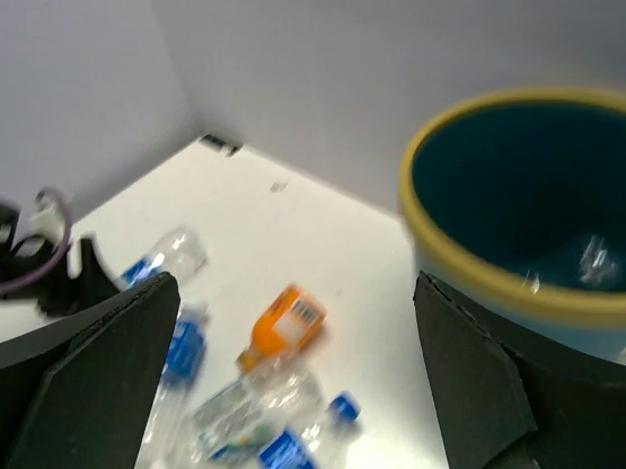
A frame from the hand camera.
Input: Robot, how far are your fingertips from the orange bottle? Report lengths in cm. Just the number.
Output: 39.8
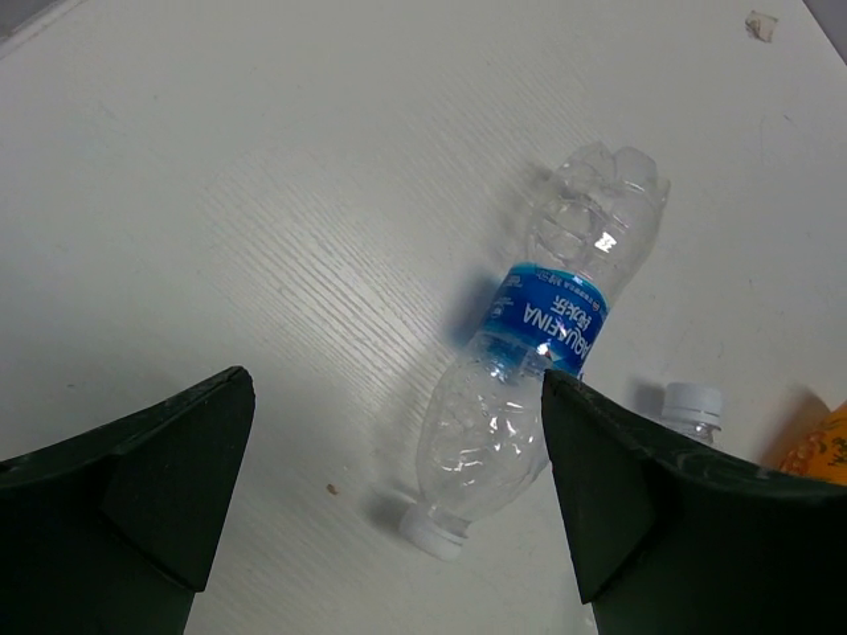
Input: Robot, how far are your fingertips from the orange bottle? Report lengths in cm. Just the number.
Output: 32.6
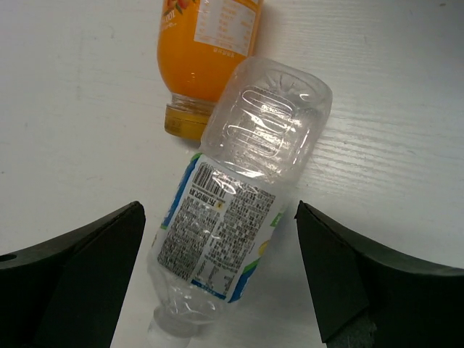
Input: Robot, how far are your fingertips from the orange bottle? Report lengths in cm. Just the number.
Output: 10.1
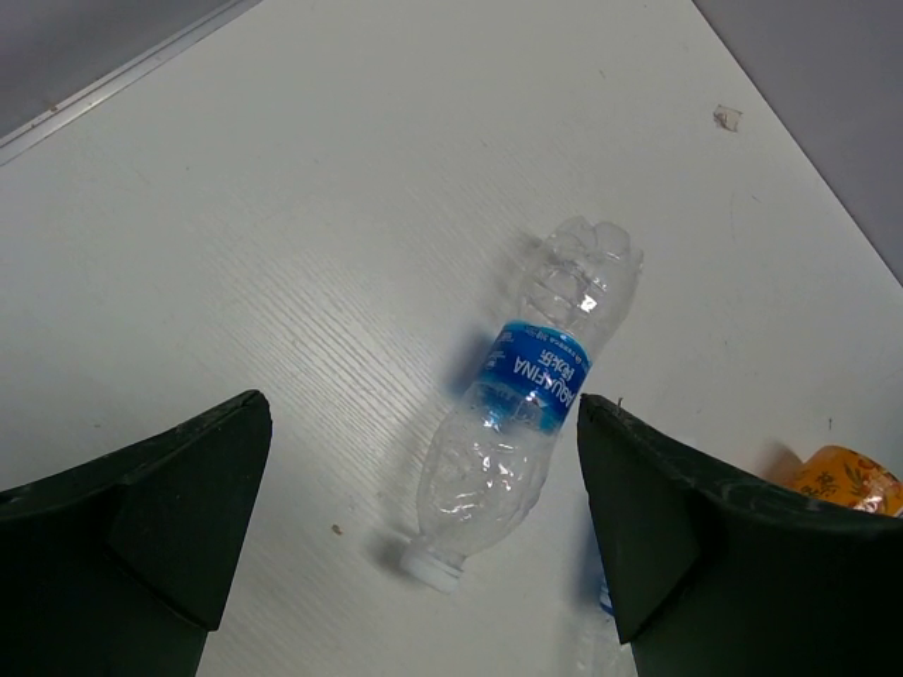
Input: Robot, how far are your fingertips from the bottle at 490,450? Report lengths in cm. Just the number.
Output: 15.3
